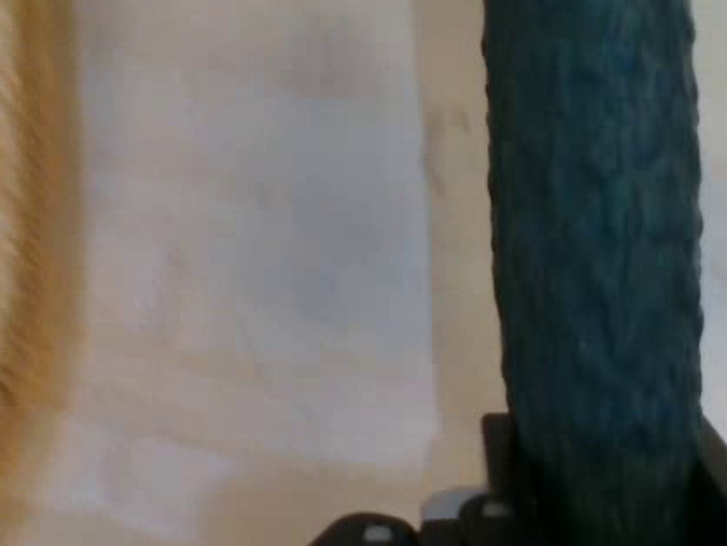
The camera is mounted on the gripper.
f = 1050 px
How far is the spot at pixel column 142, row 21 from where the picture was taken? A rough figure will do.
30cm
How far is the spot at pixel column 404, row 296 from where the picture was taken? A rough figure will do.
28cm
How far is the spot at pixel column 649, row 228 from where the picture was taken? A rough figure will do.
14cm
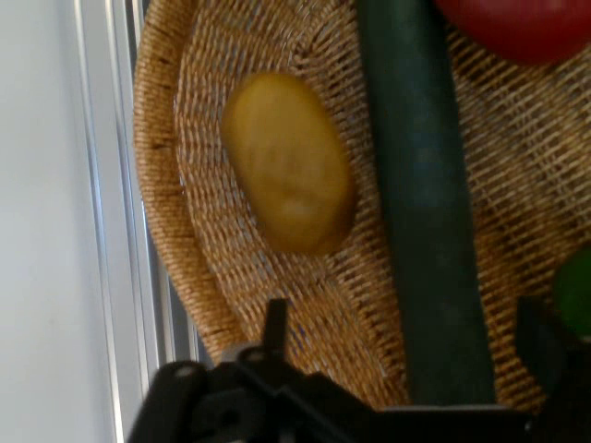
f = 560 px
How far is the spot at pixel column 327, row 90 from where the picture was taken? A rough figure will do.
30cm
How far is the spot at pixel column 547, row 133 from where the picture was taken? A rough figure will do.
25cm
How far is the spot at pixel column 388, row 183 from where the picture was taken? A rough figure will do.
24cm
